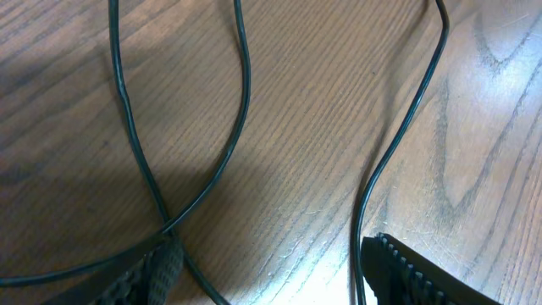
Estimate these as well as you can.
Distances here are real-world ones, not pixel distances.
- line length the point at (56, 191) to the point at (290, 99): 0.152 m.
- the point at (13, 35) depth: 0.172 m.
- the point at (497, 121) to the point at (510, 191) dist: 0.056 m.
- the point at (497, 121) depth value: 0.218 m.
- camera depth of the point at (218, 248): 0.160 m.
- true distance the point at (218, 248) to the point at (450, 205): 0.161 m.
- depth to the point at (56, 191): 0.153 m.
